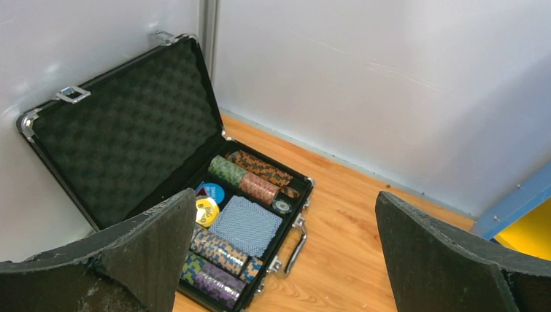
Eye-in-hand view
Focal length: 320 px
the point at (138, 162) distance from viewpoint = 0.494 m
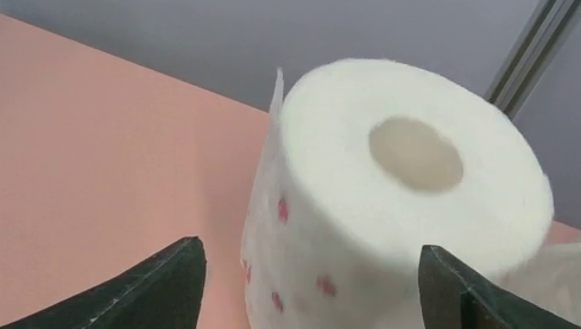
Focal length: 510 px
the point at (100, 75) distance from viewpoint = 0.362 m
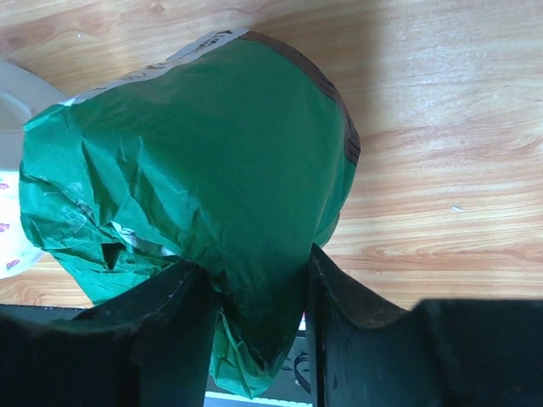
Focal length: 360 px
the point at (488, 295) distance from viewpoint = 0.263 m
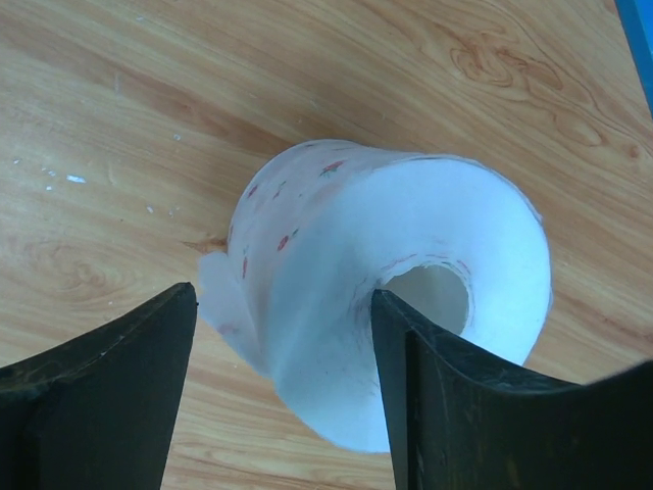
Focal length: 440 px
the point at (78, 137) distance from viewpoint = 0.205 m
